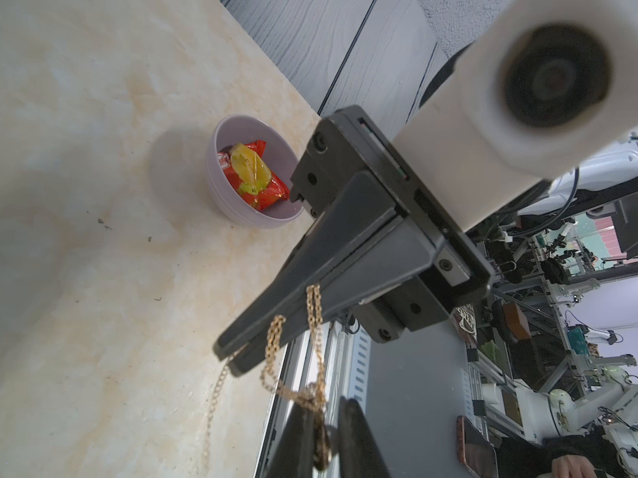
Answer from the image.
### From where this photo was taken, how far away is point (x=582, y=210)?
about 0.385 meters

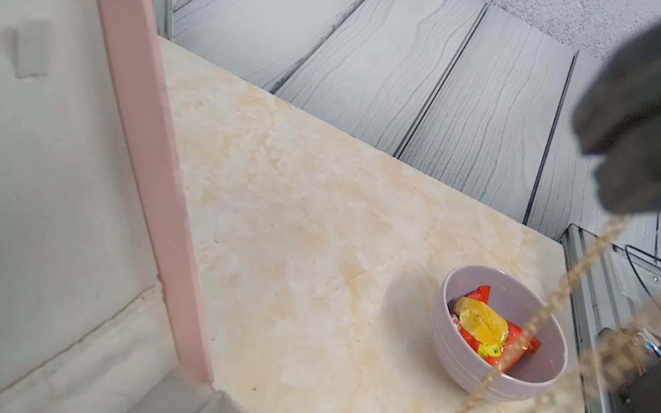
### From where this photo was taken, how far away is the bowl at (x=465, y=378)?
about 0.287 meters

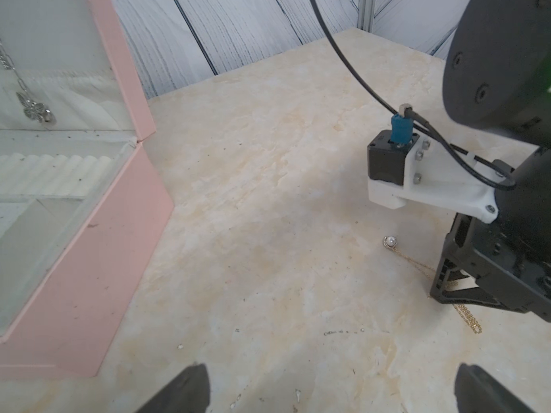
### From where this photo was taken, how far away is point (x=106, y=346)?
about 0.223 meters

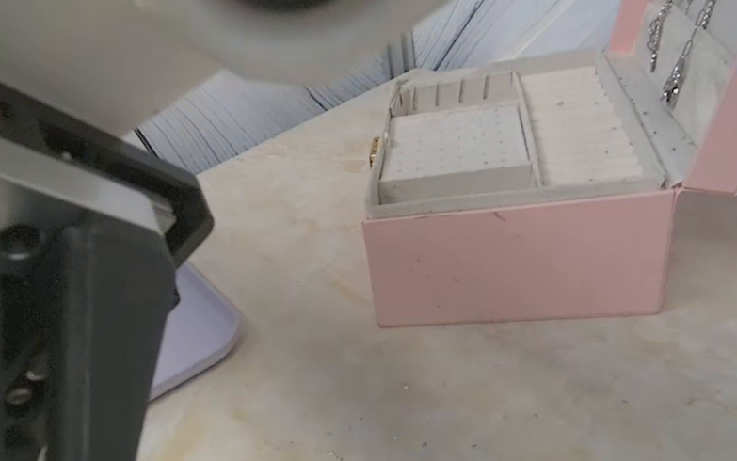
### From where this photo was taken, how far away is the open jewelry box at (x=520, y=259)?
about 0.388 meters

